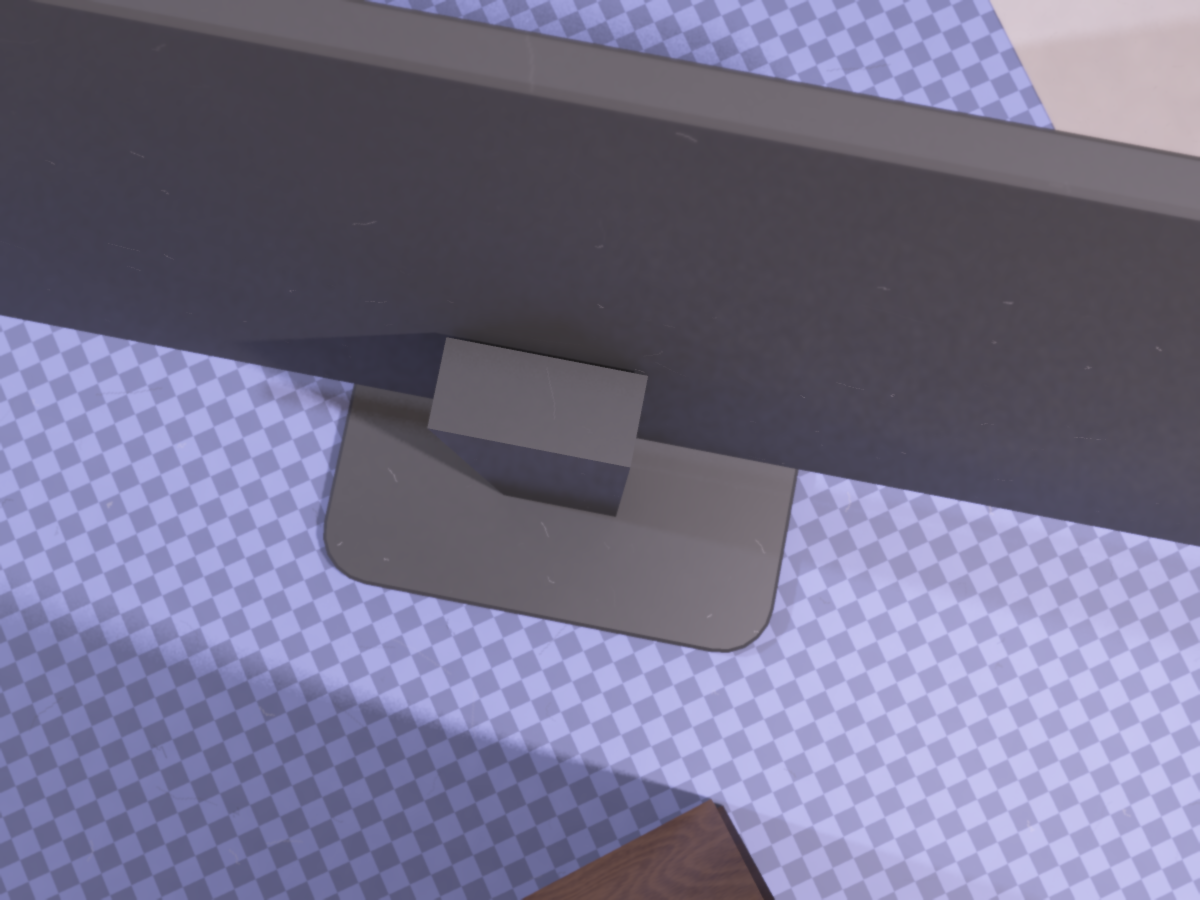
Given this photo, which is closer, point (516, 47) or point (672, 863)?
point (516, 47)

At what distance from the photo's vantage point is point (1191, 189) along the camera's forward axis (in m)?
0.153

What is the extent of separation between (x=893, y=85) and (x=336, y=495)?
345 mm

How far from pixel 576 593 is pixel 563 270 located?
0.369 m

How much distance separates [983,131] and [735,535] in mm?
454

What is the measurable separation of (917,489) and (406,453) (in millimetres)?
248

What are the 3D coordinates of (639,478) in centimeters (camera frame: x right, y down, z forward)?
(1.9, 1.4, 60.2)

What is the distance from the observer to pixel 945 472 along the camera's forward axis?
0.419 meters

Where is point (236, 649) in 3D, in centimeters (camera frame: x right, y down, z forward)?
(-17.5, 9.6, 60.3)

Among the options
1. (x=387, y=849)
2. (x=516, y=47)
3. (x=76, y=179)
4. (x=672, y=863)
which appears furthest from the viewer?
(x=387, y=849)

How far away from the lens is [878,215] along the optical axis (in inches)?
6.86

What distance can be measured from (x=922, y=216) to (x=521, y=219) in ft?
0.232

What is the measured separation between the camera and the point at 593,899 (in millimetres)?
521

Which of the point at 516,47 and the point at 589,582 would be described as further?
the point at 589,582

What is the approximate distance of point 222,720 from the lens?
0.600 m

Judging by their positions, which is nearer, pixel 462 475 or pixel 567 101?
pixel 567 101

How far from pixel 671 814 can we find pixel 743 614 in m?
0.101

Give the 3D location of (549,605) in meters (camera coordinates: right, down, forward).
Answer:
(-0.024, 0.074, 0.596)

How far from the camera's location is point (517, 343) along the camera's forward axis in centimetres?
33.2

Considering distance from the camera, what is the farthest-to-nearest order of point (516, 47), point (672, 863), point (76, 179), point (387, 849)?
point (387, 849) > point (672, 863) > point (76, 179) > point (516, 47)

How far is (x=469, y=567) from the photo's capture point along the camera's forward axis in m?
0.598

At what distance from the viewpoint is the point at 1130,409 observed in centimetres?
26.7

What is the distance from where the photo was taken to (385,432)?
0.604m
